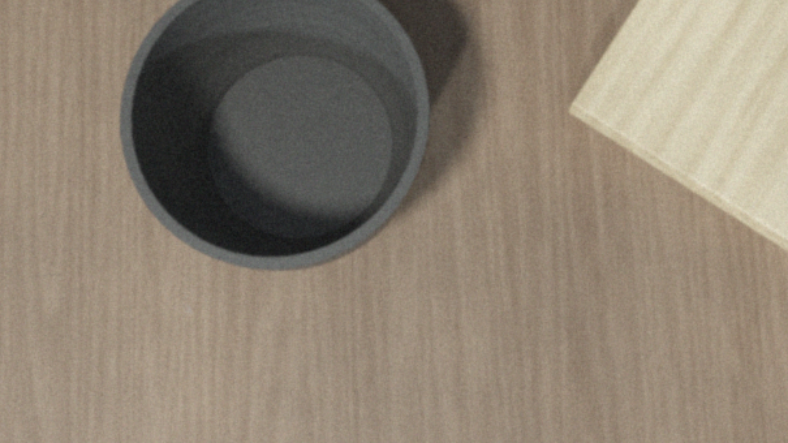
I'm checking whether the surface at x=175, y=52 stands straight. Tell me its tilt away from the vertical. Approximately 5°
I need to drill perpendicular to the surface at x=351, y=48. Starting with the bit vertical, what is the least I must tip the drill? Approximately 71°
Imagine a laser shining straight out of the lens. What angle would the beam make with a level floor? Approximately 83°
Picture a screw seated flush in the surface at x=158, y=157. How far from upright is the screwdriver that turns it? Approximately 82°
